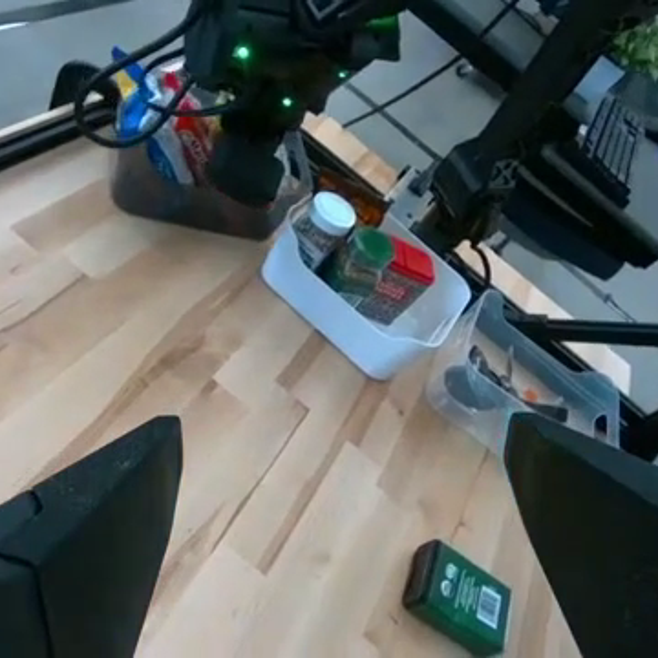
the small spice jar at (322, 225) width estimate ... 2 inches
